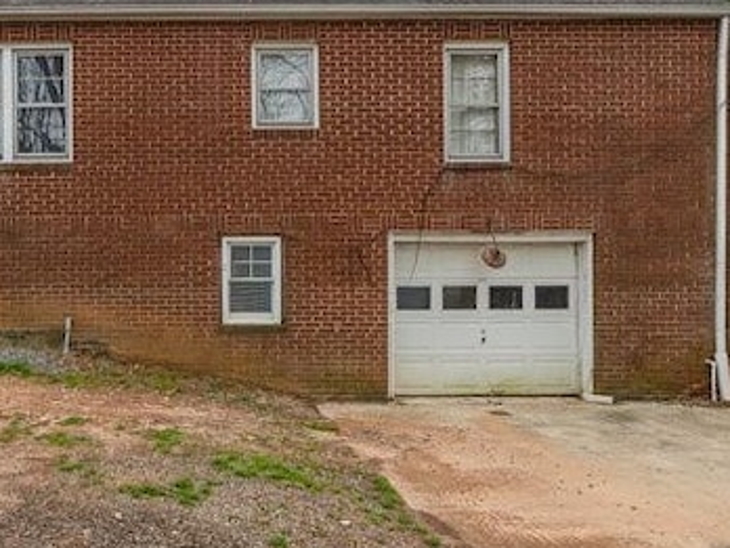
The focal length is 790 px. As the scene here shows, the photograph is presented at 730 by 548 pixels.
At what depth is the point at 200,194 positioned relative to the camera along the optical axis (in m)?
9.73

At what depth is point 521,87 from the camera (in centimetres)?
1027

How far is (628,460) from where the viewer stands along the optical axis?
7.57 m

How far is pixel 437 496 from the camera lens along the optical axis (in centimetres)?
610

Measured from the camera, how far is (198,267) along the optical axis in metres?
9.77

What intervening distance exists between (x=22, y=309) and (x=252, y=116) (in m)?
3.79

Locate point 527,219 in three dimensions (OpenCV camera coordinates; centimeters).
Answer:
(201, -70, 1029)

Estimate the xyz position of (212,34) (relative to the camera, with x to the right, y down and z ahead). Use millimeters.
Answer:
(-1923, -3025, 9674)

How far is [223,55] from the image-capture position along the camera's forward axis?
382 inches

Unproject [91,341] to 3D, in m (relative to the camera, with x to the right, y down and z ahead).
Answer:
(-3.43, 0.84, 9.60)

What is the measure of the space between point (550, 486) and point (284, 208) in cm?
480

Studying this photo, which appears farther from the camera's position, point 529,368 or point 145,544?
point 529,368

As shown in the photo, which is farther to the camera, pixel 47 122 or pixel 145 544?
pixel 47 122

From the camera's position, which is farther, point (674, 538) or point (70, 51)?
point (70, 51)

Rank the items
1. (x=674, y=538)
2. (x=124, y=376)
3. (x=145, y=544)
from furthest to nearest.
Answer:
(x=124, y=376) > (x=674, y=538) > (x=145, y=544)

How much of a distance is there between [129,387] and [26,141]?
3.53 meters

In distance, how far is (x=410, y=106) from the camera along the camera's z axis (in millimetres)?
10068

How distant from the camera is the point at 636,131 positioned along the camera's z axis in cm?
1045

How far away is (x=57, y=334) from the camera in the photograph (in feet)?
31.3

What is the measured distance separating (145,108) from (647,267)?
21.8ft

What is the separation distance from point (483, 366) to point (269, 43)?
16.2 feet

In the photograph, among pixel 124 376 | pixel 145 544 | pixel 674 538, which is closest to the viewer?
pixel 145 544

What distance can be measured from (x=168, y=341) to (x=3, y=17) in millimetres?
4556
